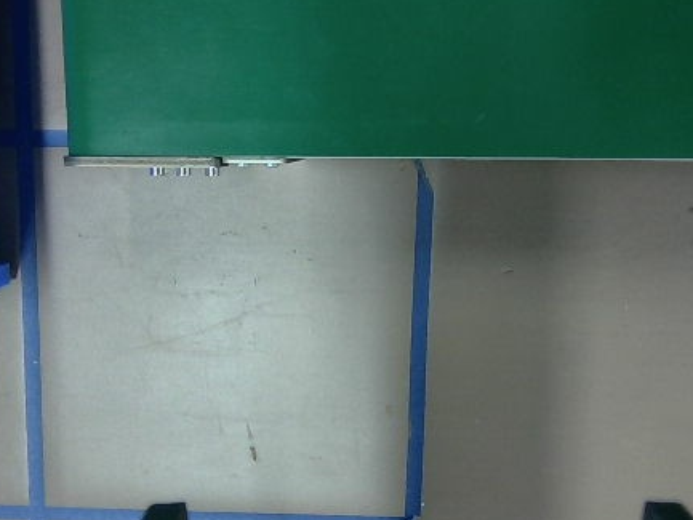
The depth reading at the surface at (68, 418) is 47.3 cm.
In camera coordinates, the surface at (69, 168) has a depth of 44.8 cm.
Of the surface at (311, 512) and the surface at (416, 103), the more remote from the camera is the surface at (311, 512).
